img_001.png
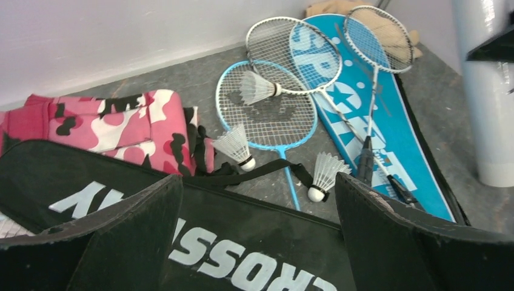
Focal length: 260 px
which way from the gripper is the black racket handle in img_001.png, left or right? Right
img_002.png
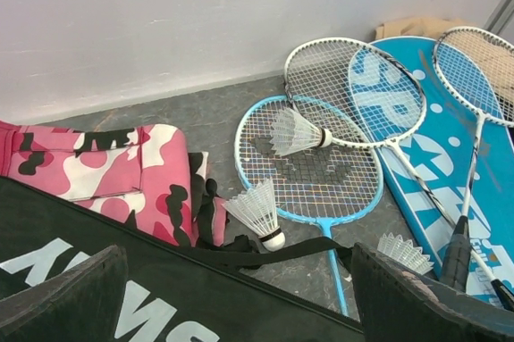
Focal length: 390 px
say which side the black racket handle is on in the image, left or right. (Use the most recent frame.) Right
